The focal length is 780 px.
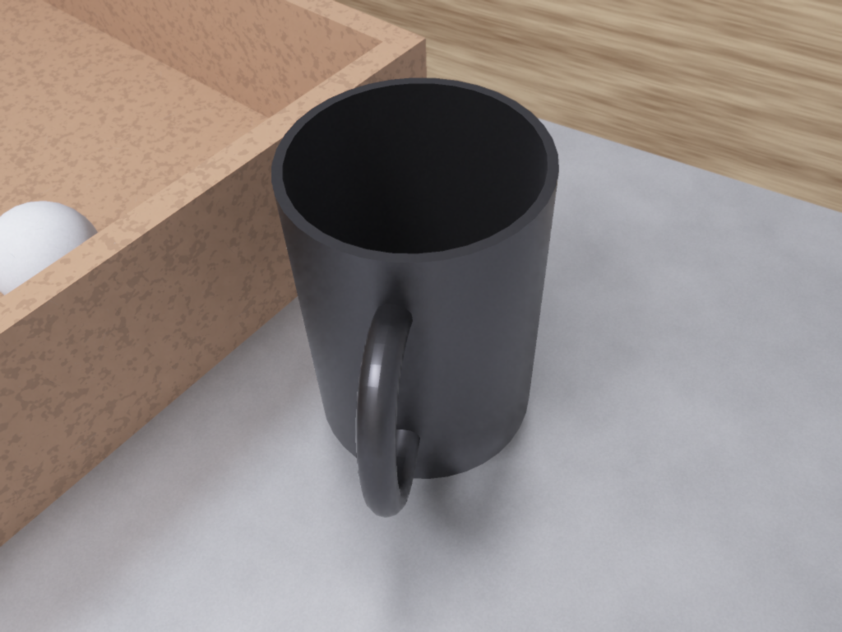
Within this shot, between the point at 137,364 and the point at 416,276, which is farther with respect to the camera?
the point at 137,364

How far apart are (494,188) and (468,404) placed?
7.0cm

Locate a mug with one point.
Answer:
(449, 303)

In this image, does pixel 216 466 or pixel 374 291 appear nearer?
pixel 374 291

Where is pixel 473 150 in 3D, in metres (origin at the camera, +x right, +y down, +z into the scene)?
(0.016, -0.052, 0.246)

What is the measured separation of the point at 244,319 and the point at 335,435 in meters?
0.06

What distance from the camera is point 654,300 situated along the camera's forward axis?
0.32 m

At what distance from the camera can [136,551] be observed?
0.830 ft

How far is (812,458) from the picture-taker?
0.27m

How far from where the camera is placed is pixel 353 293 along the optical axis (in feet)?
0.65

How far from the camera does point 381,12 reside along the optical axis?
30.84 inches

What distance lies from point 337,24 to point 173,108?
12.9cm

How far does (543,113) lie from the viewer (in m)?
0.77

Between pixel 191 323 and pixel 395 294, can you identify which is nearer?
pixel 395 294

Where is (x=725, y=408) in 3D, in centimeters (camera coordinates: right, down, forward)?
(11.0, 3.3, 28.1)

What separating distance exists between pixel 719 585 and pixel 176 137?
0.31 m

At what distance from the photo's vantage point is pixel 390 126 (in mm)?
243

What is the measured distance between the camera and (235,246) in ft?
0.91
